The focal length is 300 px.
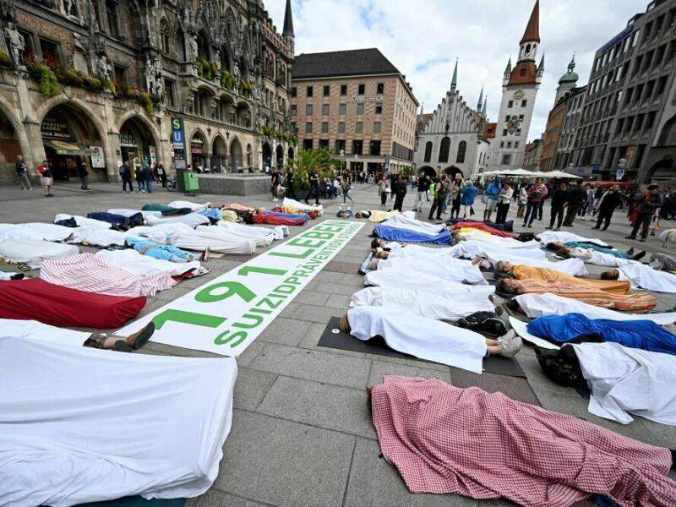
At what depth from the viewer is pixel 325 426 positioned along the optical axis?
2531 millimetres

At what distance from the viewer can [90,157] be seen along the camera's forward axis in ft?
68.9

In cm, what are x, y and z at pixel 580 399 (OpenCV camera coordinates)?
(235, 142, 295)

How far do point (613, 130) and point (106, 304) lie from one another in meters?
47.9

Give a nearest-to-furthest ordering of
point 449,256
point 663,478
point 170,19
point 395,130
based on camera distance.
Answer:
1. point 663,478
2. point 449,256
3. point 170,19
4. point 395,130

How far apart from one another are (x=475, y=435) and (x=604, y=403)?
1599 millimetres

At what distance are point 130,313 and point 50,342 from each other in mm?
1563

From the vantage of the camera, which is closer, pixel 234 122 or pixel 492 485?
pixel 492 485

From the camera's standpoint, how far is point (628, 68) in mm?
33219

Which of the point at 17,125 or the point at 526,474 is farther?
the point at 17,125

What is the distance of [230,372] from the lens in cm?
241

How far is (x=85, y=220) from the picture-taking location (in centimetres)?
817

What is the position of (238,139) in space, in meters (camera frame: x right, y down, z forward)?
(-11.33, -13.06, 34.66)

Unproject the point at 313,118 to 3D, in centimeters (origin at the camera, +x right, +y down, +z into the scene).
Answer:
(-440, -2378, 5359)

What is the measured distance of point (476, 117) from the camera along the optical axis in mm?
61969

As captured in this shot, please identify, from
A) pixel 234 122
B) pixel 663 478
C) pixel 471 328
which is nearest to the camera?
pixel 663 478

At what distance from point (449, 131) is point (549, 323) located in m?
65.9

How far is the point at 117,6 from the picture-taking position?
2133cm

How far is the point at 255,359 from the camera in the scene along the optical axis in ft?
11.1

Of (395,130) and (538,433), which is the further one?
(395,130)

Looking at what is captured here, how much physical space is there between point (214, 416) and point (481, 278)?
504 cm

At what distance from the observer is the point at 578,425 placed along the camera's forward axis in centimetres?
222

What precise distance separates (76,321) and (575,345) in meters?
5.68
